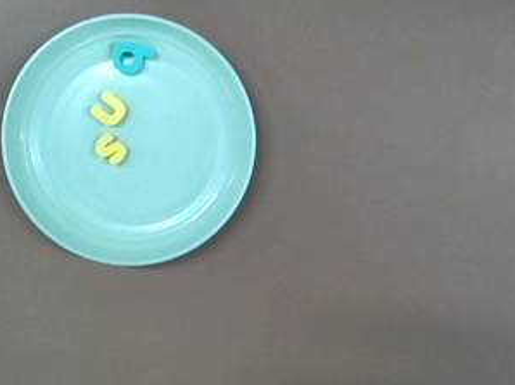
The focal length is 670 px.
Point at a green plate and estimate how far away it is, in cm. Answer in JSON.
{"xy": [178, 180], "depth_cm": 55.0}
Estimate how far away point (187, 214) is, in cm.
54.9
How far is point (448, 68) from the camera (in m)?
0.558
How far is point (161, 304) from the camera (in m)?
0.564
